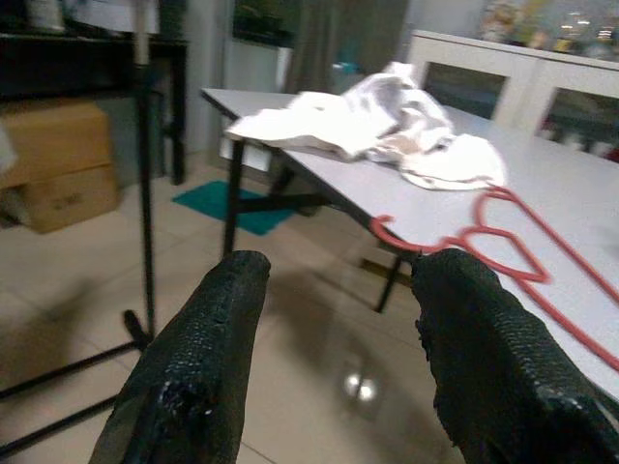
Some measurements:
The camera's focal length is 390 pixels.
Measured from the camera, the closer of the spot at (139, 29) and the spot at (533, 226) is the spot at (533, 226).
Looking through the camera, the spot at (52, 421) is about 0.906 m away.
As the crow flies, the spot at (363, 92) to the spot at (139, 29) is 0.463 m.
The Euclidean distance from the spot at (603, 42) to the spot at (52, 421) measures 1.813 m.
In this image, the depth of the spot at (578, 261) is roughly 0.360 m.
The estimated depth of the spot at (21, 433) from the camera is 0.873 m.
